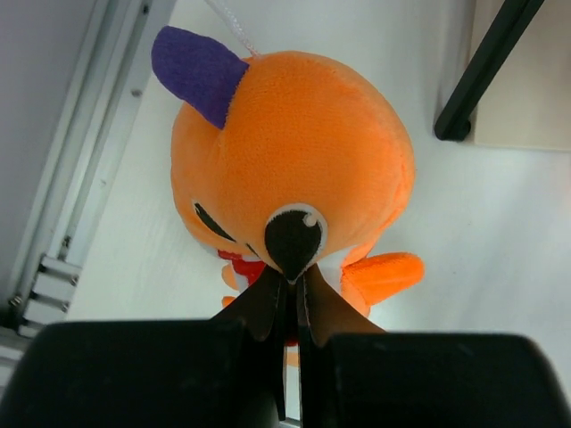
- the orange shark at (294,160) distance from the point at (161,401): 0.08 m
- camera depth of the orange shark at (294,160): 0.11 m
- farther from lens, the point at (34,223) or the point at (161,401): the point at (34,223)
